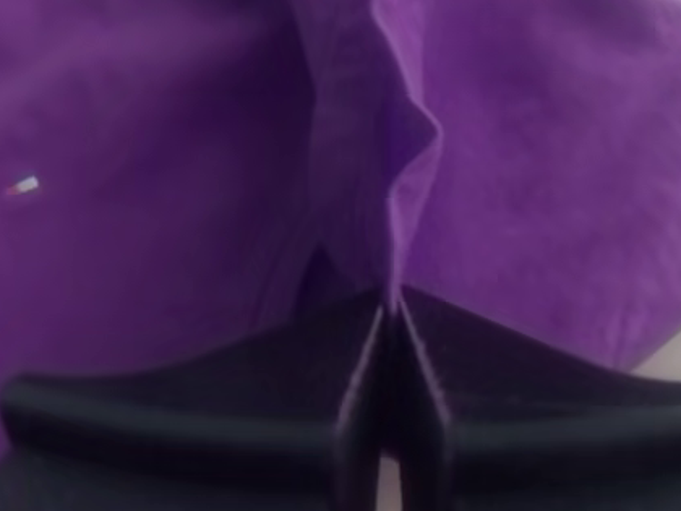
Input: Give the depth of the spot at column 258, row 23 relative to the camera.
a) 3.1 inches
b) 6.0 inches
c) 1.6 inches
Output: b
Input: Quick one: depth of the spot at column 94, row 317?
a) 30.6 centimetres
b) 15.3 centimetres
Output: b
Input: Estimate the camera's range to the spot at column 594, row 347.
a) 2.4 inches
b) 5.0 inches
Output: b
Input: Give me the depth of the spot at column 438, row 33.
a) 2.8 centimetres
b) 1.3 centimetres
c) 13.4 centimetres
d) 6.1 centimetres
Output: c
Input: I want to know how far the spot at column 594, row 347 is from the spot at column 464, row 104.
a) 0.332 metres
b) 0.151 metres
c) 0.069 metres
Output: c
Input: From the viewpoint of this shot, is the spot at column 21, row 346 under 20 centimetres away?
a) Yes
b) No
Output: a
